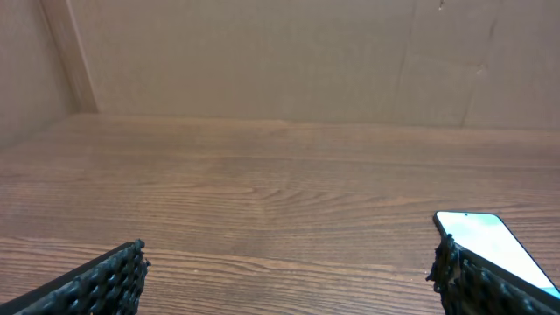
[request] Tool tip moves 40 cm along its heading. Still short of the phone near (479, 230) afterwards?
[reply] no
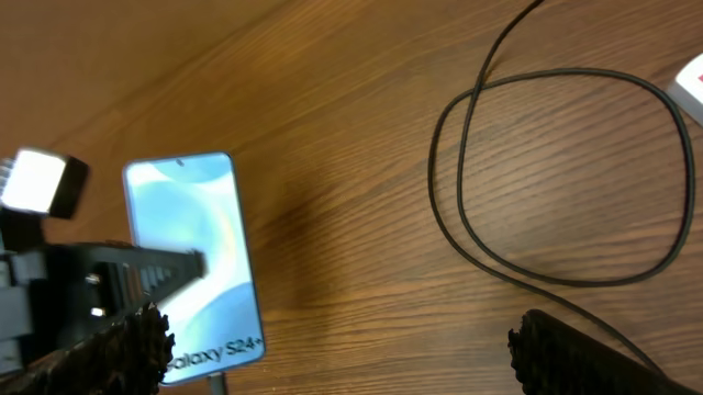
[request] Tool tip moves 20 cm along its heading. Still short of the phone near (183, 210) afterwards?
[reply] no
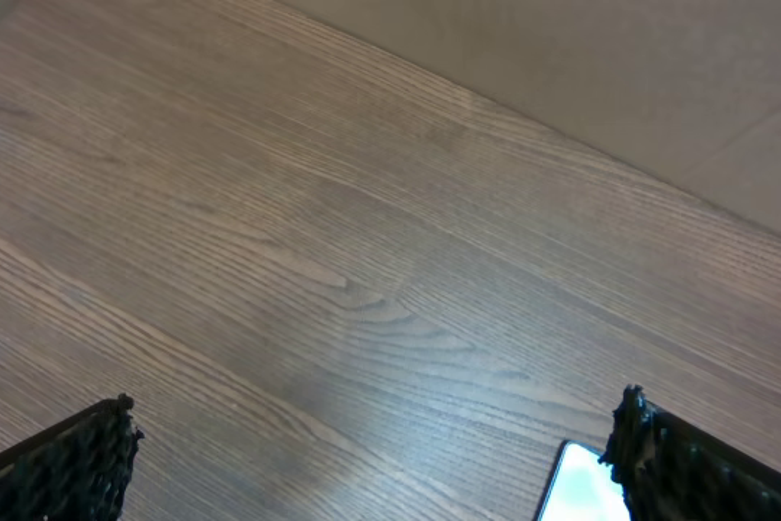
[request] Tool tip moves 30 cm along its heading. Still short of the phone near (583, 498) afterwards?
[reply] no
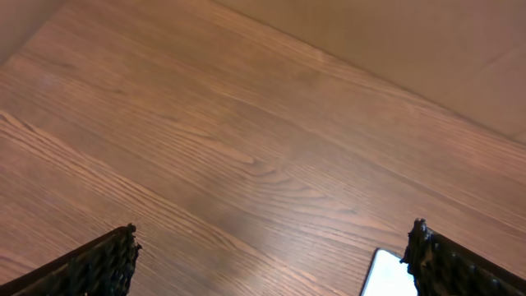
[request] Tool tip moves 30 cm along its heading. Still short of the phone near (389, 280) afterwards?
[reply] no
